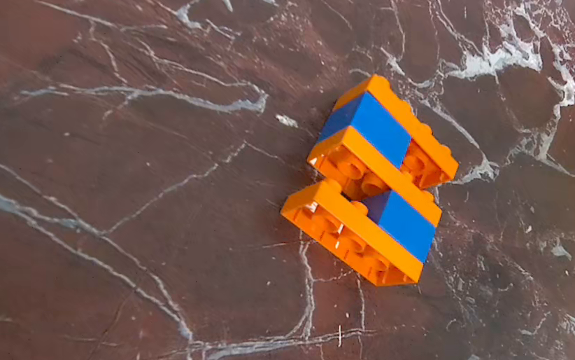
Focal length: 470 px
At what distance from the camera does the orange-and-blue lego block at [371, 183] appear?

22.1 cm

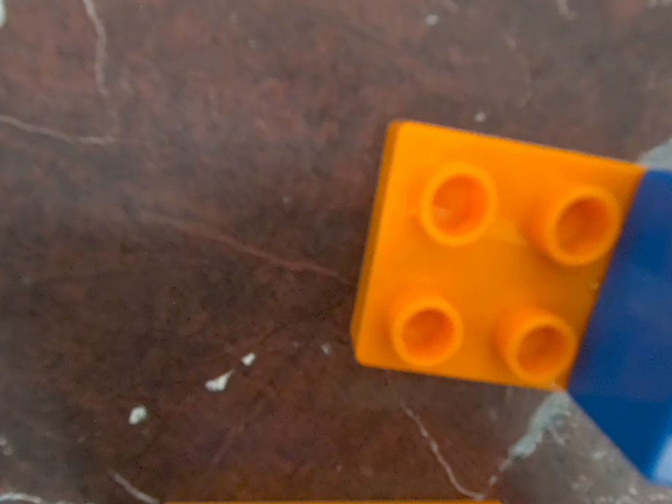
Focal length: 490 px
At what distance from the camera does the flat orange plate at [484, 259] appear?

6.6 cm

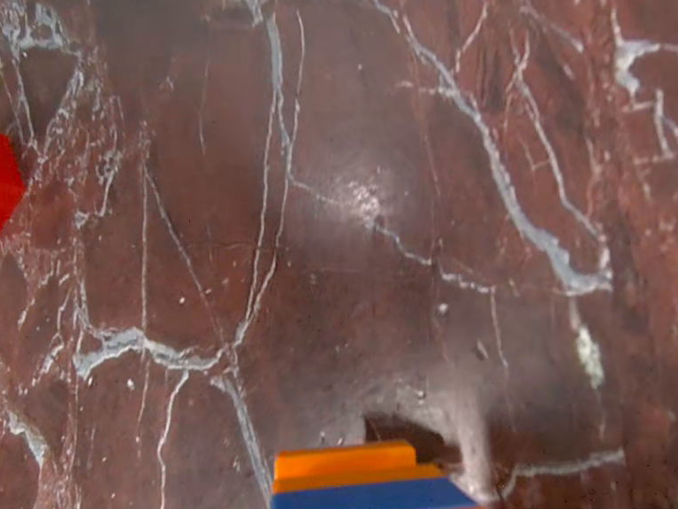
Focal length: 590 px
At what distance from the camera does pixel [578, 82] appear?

12.6 cm

